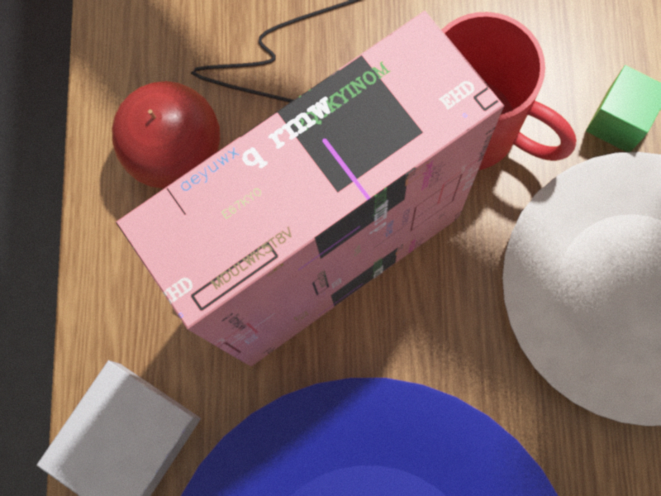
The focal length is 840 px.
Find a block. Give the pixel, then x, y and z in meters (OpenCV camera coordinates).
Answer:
[627, 110], at (0.196, -0.091, 0.552)

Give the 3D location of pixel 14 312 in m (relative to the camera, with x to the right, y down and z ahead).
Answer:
(-0.537, 0.109, 1.422)

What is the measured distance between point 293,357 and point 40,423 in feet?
3.127

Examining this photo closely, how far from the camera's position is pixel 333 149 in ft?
1.263

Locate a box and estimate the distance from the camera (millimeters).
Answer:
[320,193], 381 millimeters

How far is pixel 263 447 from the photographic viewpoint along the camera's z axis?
0.542 m

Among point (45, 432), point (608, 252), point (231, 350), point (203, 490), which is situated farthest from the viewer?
point (45, 432)

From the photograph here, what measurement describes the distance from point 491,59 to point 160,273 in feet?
0.982

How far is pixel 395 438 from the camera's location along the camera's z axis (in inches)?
21.43

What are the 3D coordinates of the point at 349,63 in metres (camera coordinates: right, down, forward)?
(0.009, -0.087, 0.394)

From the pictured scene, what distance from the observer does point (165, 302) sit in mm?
581

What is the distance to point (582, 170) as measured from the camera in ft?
1.864

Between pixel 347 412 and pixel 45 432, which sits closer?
pixel 347 412

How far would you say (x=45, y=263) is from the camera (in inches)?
56.65

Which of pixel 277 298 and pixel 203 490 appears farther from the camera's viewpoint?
pixel 203 490

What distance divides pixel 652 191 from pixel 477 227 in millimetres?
120

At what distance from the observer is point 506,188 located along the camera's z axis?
588mm

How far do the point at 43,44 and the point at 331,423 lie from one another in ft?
3.996

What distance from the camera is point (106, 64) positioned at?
62.3 cm
